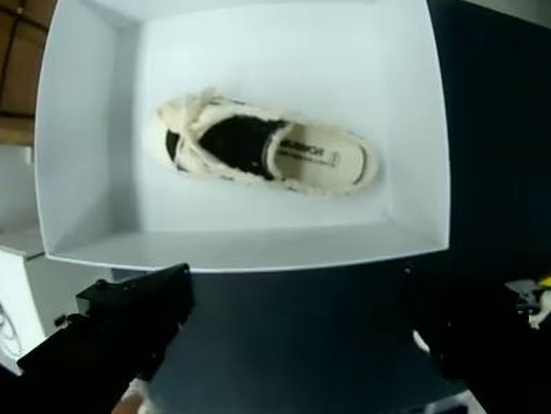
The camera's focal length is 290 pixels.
<question>Can you estimate how wide the shoe at x=209, y=134 actually is?</question>
<answer>Side to side, the width of the shoe at x=209, y=134 is about 7.6 centimeters.</answer>
<question>Which is farther from the spot the photo was taken from, the white box at x=307, y=22 or the shoe at x=209, y=134?</question>
<answer>Seen from the camera, of the white box at x=307, y=22 and the shoe at x=209, y=134 the further one is the white box.</answer>
<question>distance the shoe at x=209, y=134 and the insole at x=316, y=157</question>
<answer>The estimated distance from the insole at x=316, y=157 to the shoe at x=209, y=134 is 11.7 centimeters.</answer>
